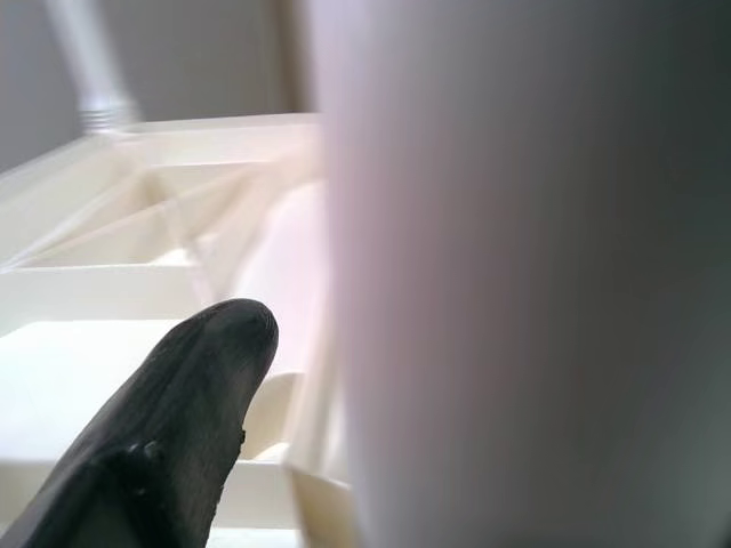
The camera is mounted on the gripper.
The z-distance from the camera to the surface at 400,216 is 95 mm.
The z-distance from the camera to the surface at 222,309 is 88 mm.
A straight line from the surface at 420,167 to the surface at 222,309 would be 46 mm long.
